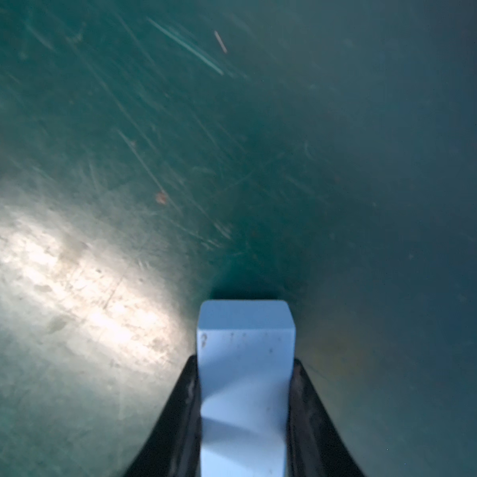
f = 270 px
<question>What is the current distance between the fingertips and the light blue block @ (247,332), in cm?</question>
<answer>3.0cm</answer>
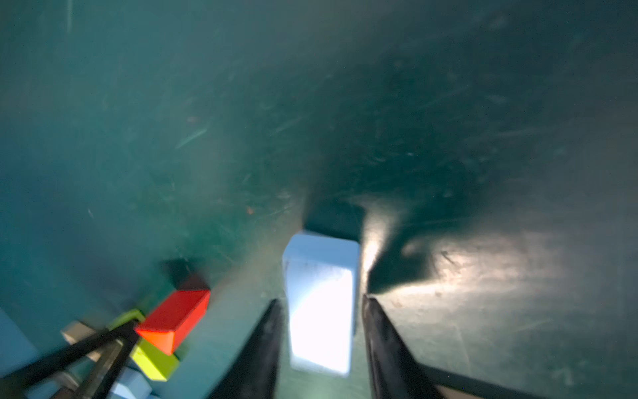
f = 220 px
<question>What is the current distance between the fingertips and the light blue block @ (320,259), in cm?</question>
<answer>3.1cm</answer>
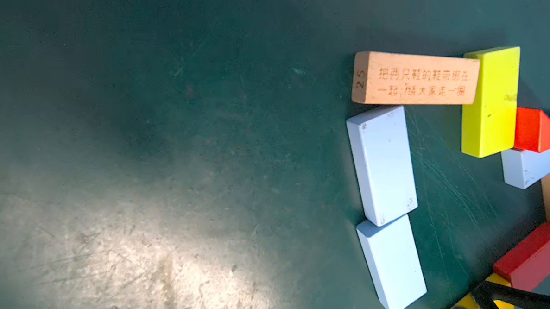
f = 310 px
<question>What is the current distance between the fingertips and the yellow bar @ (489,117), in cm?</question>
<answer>15.9cm</answer>
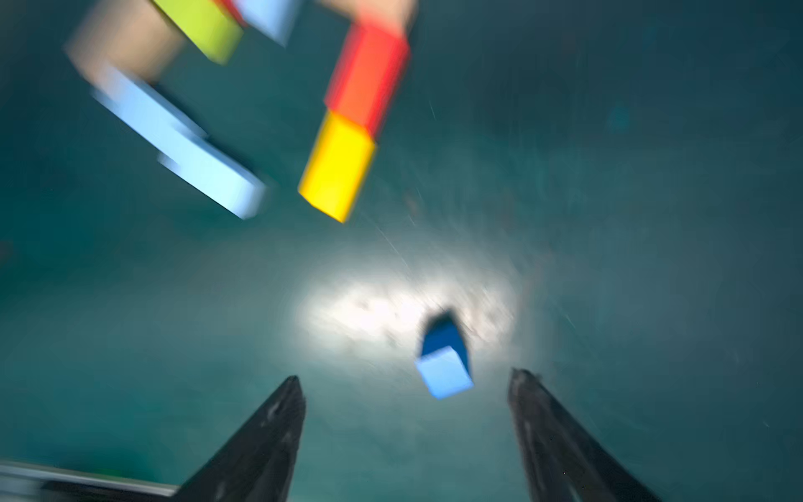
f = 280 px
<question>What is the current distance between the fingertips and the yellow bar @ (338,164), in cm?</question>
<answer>14.7cm</answer>
